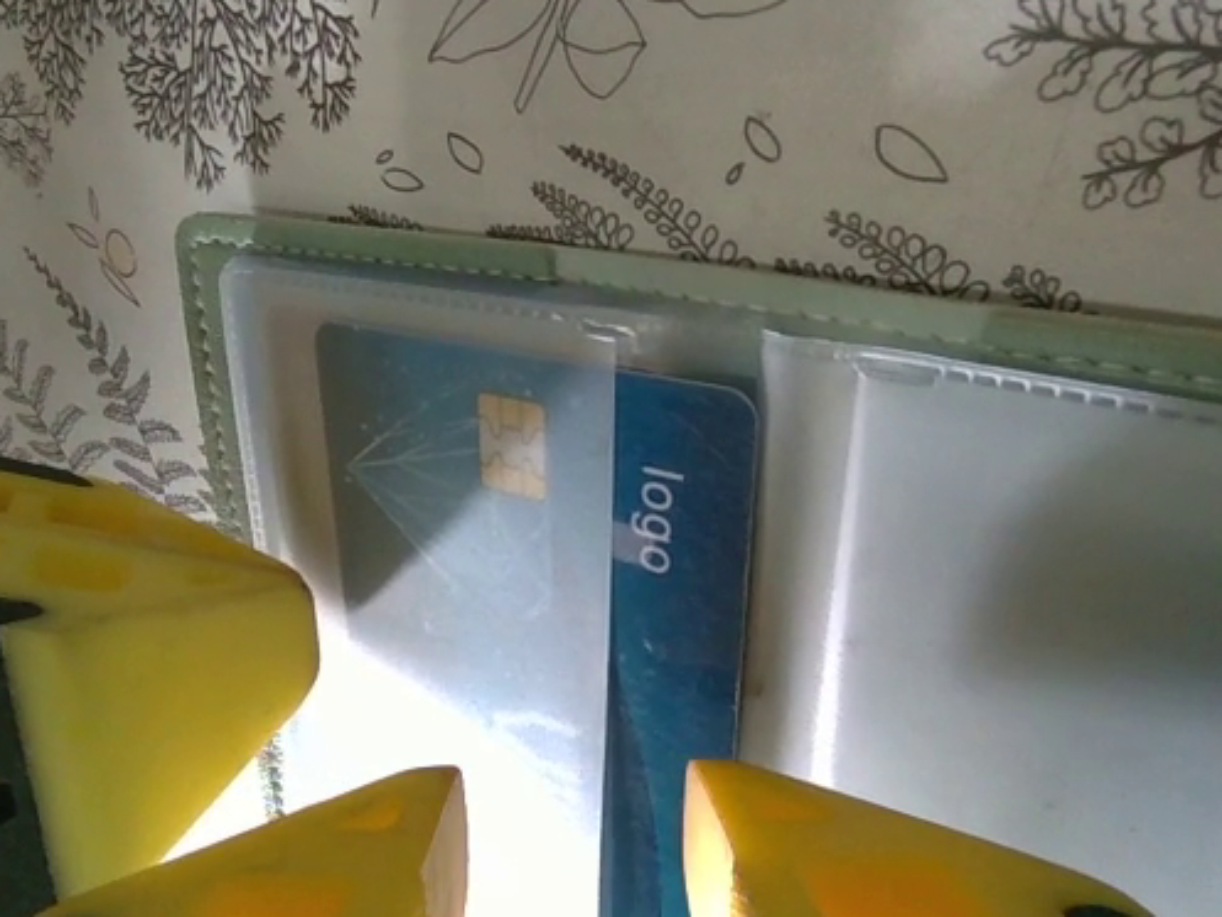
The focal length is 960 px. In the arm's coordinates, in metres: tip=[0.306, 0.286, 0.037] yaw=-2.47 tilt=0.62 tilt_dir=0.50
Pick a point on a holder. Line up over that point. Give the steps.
Holder: at (210, 372)
Spot straight below the gripper: (674, 711)
Gap right in the picture ≈ -0.081 m
Gap up in the picture ≈ 0.028 m
Picture right, in the arm's axes = (cos(yaw), sin(yaw)) = (cos(-2.47), sin(-2.47)) = (-0.783, -0.622)
Picture up, in the arm's axes = (-sin(yaw), cos(yaw)) = (0.622, -0.783)
Move = gap right × picture right + gap up × picture up = -0.081 × (-0.783, -0.622) + 0.028 × (0.622, -0.783) = (0.081, 0.028) m
Goal = tip + move = (0.306, 0.286) + (0.081, 0.028) = (0.387, 0.314) m
Distance to move = √(0.081² + 0.028²) = 0.086 m
Lined up to begin with (within 0.02 m)? 0.086 ≥ 0.02, so no
